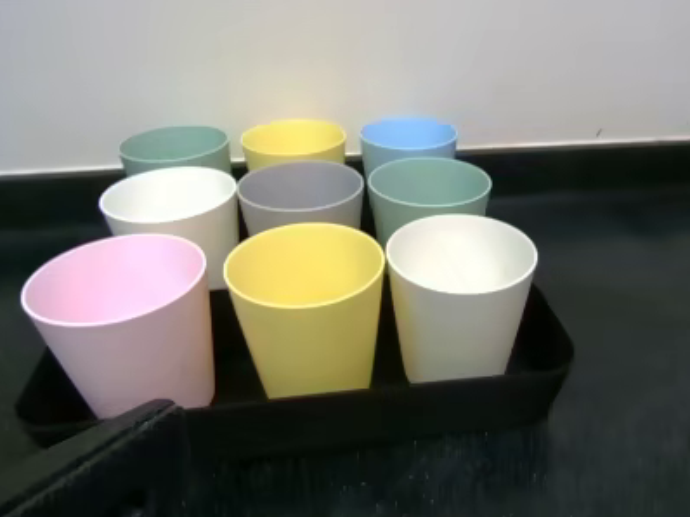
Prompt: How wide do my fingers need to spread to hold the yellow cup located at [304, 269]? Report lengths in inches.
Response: 2.4 inches

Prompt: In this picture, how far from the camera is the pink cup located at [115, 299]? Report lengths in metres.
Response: 0.284 metres

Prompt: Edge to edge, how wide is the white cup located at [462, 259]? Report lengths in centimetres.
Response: 6.2 centimetres

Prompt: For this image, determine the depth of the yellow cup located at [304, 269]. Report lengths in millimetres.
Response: 289 millimetres

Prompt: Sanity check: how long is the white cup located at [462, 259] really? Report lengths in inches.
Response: 3.4 inches

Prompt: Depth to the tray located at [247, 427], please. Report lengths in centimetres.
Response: 26.4 centimetres

